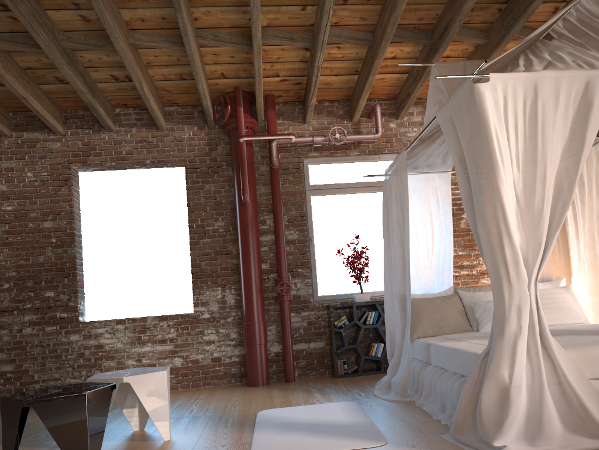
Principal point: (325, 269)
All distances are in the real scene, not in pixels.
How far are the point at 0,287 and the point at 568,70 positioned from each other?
19.7 ft

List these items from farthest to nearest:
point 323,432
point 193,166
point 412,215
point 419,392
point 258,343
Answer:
point 193,166
point 258,343
point 412,215
point 419,392
point 323,432

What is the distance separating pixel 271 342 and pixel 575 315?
3.30m

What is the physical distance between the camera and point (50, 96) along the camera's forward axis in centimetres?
571

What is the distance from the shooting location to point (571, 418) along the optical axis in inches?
110

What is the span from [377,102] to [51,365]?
498 centimetres

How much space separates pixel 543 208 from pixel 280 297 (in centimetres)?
356

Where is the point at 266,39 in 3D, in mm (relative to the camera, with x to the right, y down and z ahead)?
(-553, -2129, 4780)

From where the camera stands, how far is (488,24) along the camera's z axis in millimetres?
5047

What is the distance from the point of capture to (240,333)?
6.12 metres

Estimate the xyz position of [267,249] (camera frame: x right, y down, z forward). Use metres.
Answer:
(-0.70, -0.24, 6.23)

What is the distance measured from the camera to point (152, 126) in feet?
20.3

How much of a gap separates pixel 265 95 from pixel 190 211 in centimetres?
163

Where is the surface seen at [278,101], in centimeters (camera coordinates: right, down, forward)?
(-58, -206, 634)

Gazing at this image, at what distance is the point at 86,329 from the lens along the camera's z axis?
19.5 feet

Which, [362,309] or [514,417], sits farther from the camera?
[362,309]

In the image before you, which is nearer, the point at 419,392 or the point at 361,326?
the point at 419,392

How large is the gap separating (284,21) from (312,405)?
3449mm

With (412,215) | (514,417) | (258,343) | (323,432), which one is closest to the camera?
(514,417)

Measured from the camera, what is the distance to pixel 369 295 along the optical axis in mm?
6056

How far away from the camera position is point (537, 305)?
2.94 meters

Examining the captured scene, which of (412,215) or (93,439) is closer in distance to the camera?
(93,439)

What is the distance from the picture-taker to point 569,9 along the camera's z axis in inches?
134
